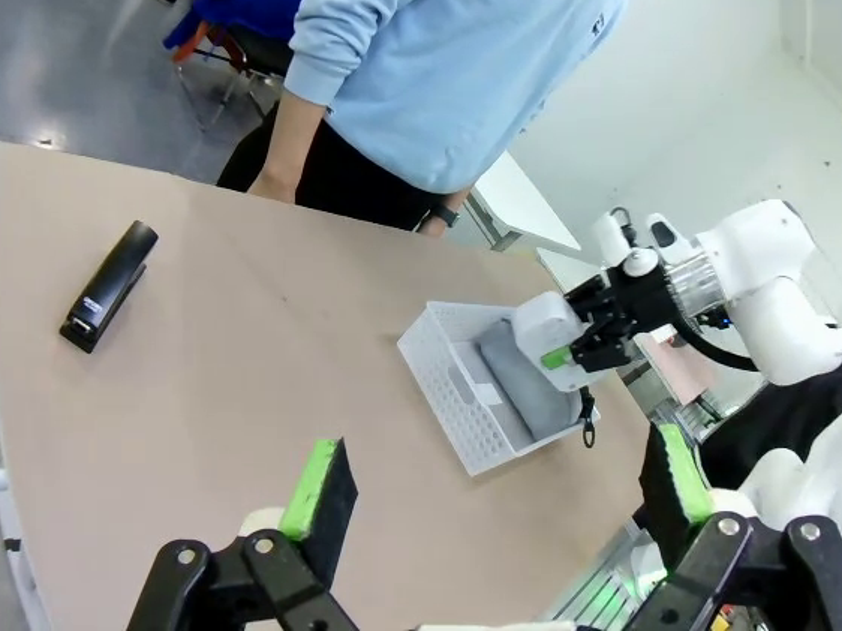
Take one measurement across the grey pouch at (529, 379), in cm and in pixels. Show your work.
True size ~ 18.1 cm
Edges: (494, 326), (561, 429)
Size in the image = sqrt((561 - 494)**2 + (429 - 326)**2) = 123 px
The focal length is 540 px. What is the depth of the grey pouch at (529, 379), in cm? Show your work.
Depth = focal length * true size / size in the image = 540 * 18.1 / 123 = 79.5 cm
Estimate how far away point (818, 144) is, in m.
2.756
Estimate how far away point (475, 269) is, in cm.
101.1
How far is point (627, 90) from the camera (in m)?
2.600
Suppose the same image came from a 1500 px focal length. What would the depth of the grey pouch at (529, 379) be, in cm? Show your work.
Depth = focal length * true size / size in the image = 1500 * 18.1 / 123 = 220.7 cm
